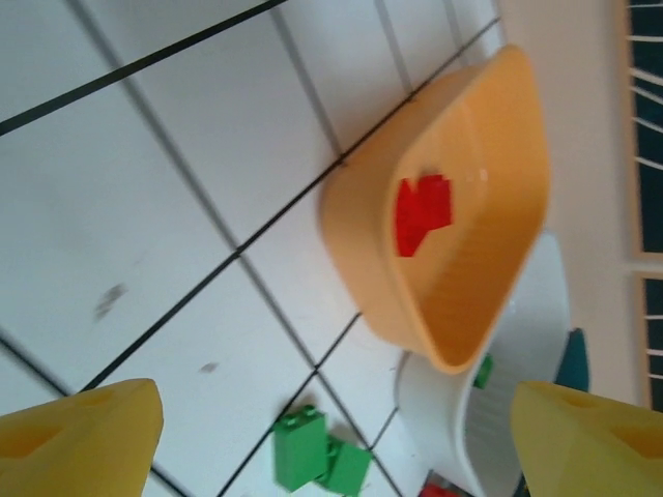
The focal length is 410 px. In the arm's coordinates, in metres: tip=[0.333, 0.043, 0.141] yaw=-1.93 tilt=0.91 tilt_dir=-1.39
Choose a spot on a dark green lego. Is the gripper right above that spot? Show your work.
Dark green lego: pixel (300, 434)
Going straight down, the gripper lands at: (120, 319)
Offset right in the picture ≈ 0.094 m
Offset up in the picture ≈ -0.081 m
Picture right, in the arm's axes = (cos(yaw), sin(yaw)) = (cos(-1.93), sin(-1.93)) = (-0.352, -0.936)
Picture up, in the arm's axes = (-sin(yaw), cos(yaw)) = (0.936, -0.352)
Move = offset right × picture right + offset up × picture up = 0.094 × (-0.352, -0.936) + (-0.081) × (0.936, -0.352) = (-0.109, -0.059) m
Goal = tip + move = (0.333, 0.043) + (-0.109, -0.059) = (0.224, -0.016) m
Length of the move = √((-0.109)² + (-0.059)²) = 0.124 m
Lined up (within 0.02 m)? 0.124 ≥ 0.02, so no
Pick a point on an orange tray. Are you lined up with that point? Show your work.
Orange tray: pixel (470, 129)
Going straight down, the gripper lands at: (120, 319)
Offset right in the picture ≈ 0.306 m
Offset up in the picture ≈ 0.134 m
Picture right, in the arm's axes = (cos(yaw), sin(yaw)) = (cos(-1.93), sin(-1.93)) = (-0.352, -0.936)
Picture up, in the arm's axes = (-sin(yaw), cos(yaw)) = (0.936, -0.352)
Move = offset right × picture right + offset up × picture up = 0.306 × (-0.352, -0.936) + 0.134 × (0.936, -0.352) = (0.018, -0.334) m
Goal = tip + move = (0.333, 0.043) + (0.018, -0.334) = (0.351, -0.291) m
Length of the move = √(0.018² + (-0.334)²) = 0.334 m
Lined up (within 0.02 m)? 0.334 ≥ 0.02, so no
